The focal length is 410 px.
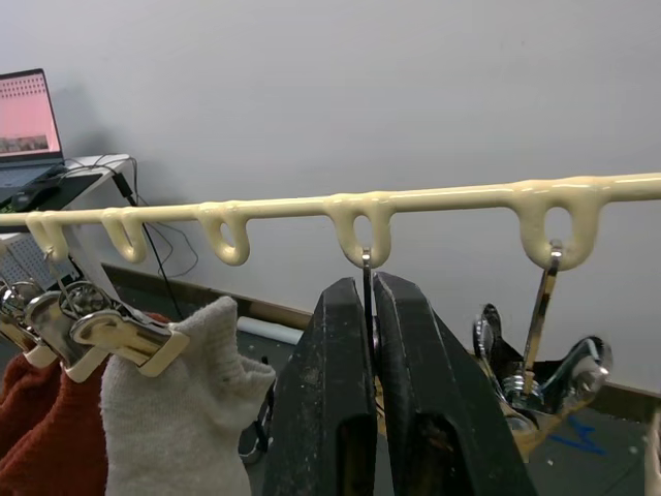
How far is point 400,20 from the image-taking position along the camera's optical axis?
2.322ft

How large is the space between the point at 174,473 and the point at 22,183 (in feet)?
3.454

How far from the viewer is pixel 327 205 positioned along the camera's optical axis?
11.4 centimetres

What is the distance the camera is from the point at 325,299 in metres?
0.084

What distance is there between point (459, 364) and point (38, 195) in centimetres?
105.4

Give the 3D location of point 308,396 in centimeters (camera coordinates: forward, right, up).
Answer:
(6.4, -0.4, -2.4)

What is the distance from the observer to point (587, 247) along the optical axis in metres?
0.103

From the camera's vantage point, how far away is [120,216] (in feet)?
0.458

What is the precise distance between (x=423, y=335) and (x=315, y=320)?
0.021 metres

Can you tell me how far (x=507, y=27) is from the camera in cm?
65.3

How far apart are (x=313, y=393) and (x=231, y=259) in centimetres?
8.2

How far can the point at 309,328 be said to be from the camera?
0.079m

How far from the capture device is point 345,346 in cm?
6.9

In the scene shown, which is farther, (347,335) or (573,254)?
(573,254)

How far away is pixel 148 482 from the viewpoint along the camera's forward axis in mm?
164

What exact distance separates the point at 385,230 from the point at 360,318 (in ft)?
0.136

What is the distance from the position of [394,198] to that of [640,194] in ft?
0.193

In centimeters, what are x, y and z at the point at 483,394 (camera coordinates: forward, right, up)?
(6.4, 2.4, -2.4)

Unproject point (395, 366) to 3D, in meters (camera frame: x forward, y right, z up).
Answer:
(0.071, 0.011, -0.021)
